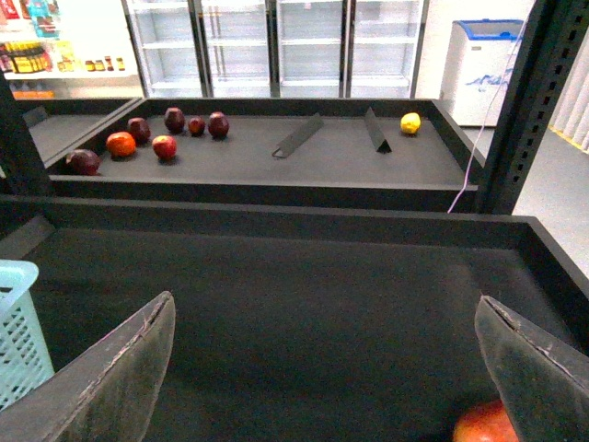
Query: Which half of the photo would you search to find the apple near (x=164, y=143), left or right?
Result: left
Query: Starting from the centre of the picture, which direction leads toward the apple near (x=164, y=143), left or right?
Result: left
